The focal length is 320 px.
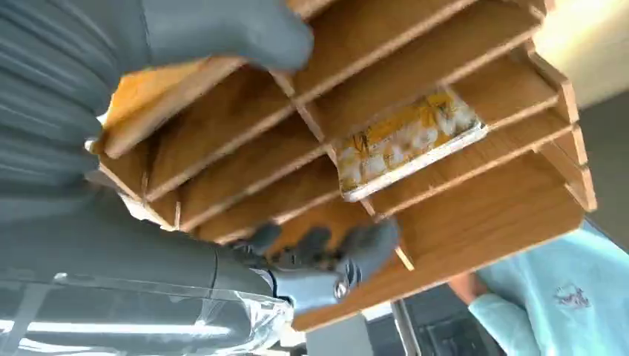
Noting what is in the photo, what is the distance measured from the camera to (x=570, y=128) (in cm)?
13.6

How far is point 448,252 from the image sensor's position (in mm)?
181

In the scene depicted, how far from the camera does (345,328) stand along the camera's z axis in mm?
1036
